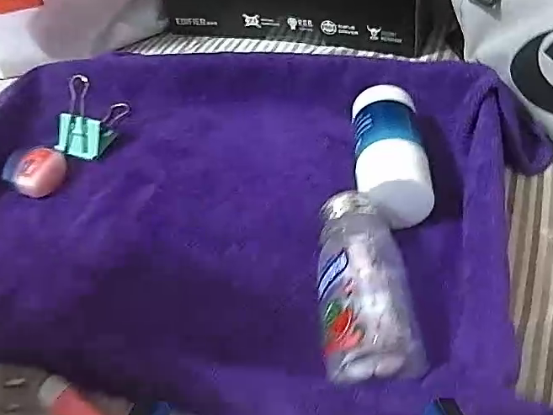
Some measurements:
**Question:** What does the small white bottle measure across in millimetres? Reply in plain English.
**Answer:** Best guess: 34 mm.

**Question:** Give me the range from the camera to the small white bottle. Use millimetres. Reply in plain English.
**Answer:** Around 231 mm.

